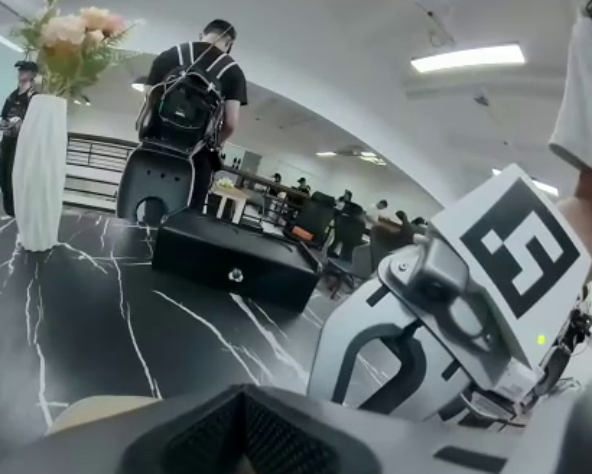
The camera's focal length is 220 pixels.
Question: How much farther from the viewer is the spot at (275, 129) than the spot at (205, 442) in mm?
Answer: 4095

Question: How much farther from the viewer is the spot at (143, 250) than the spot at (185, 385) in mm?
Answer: 178

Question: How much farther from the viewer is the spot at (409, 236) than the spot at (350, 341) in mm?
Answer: 1039

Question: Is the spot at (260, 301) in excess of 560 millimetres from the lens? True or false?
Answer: false

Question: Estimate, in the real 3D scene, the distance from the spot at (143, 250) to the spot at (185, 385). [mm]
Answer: 267

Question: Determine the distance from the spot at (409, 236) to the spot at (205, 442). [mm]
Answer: 1281

